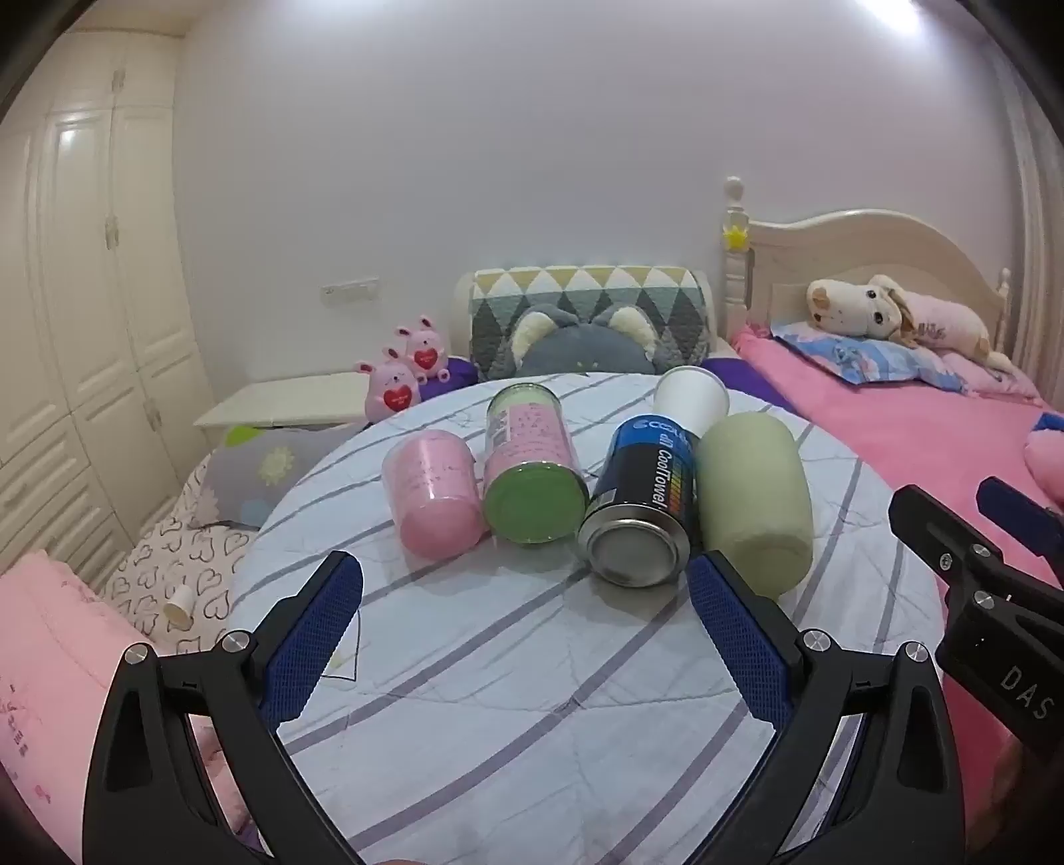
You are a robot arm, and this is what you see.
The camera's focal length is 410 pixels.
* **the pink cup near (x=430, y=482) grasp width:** 5.6cm
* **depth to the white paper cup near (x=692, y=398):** 31.3cm
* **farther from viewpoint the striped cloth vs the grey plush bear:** the grey plush bear
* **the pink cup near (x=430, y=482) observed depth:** 24.5cm
